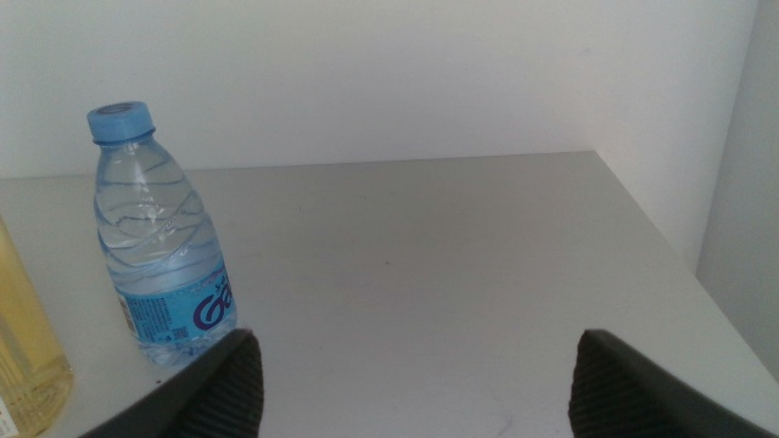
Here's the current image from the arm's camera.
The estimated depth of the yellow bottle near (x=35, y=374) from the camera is 34 cm.
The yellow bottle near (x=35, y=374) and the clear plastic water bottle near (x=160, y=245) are 12 cm apart.
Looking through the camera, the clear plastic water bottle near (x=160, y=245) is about 31 cm away.
